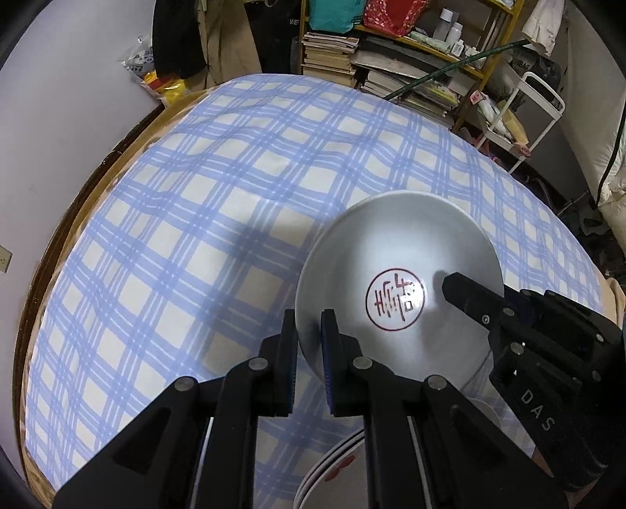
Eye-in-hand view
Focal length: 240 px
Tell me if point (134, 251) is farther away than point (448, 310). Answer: yep
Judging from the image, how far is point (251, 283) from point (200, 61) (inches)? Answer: 35.0in
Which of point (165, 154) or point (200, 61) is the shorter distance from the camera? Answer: point (165, 154)
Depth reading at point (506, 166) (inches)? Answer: 35.9in
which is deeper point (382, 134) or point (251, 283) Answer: point (382, 134)
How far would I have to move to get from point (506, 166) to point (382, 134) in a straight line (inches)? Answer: 47.6in
